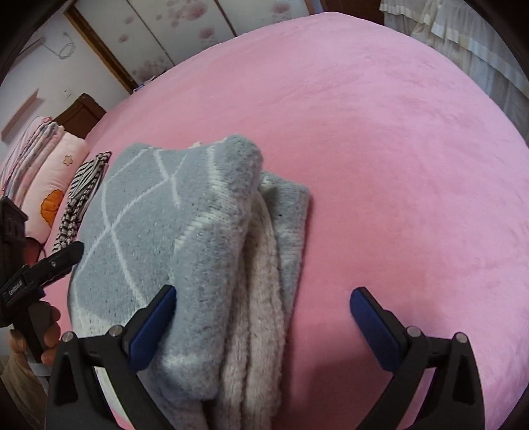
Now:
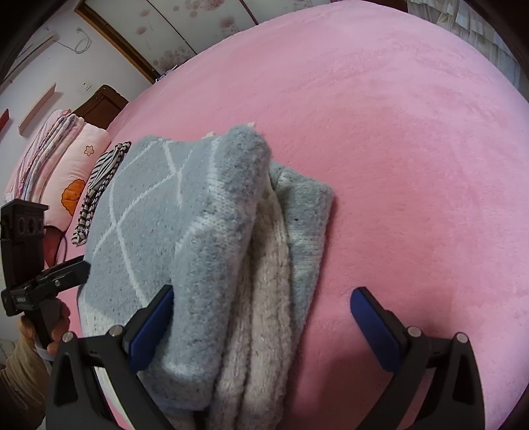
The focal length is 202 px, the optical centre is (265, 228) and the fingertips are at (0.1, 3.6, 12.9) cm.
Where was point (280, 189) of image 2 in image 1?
[264, 191]
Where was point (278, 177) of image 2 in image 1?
[261, 180]
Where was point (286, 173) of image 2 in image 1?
[268, 176]
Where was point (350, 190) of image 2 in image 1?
[324, 188]
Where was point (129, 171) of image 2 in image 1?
[120, 177]
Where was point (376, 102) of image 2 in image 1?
[347, 112]
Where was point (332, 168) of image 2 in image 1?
[307, 170]
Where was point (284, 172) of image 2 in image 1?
[266, 176]
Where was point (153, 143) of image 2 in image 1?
[143, 151]
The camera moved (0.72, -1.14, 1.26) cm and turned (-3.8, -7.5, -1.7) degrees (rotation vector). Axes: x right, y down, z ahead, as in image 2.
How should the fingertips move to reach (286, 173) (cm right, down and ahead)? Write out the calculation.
Same point in image 1: (268, 176)
Lens distortion: small
With the camera's turn undone = (268, 176) rotated by (3.8, 7.5, 1.7) degrees = (297, 161)
Disparity in y = 161 - 173 = -12 px
Pixels from centre = 161 - 228 = -67 px
Depth = (focal length × move down - pixels from centre × move ahead) / disparity = (202 × (-1.14) - (-67) × 1.26) / (-12) = (-230.28 - (-84.42)) / (-12) = -145.86 / (-12) = 12.2 cm
Right of the camera = (x - centre x) × depth / focal length = (286 - 265) × 12.2 / 202 = 1.3 cm
Down from the camera = (y - centre y) × depth / focal length = (173 - 228) × 12.2 / 202 = -3.3 cm
Offset = (right, down, depth) - fingertips = (1.3, -3.3, 12.2) - (0.1, 3.6, 12.9) = (1.2, -6.9, -0.7) cm
Between the fingers? no
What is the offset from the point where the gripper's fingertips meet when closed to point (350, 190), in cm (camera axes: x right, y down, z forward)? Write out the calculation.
Same point in image 1: (324, 188)
Lens distortion: too large to triangulate
Estimated depth ≈ 11.0 cm
Right of the camera ≈ 5.0 cm
Down from the camera ≈ -2.2 cm
Offset = (right, down, depth) - fingertips = (5.0, -2.2, 11.0) - (0.1, 3.6, 12.9) = (4.9, -5.8, -1.9) cm
Between the fingers? no
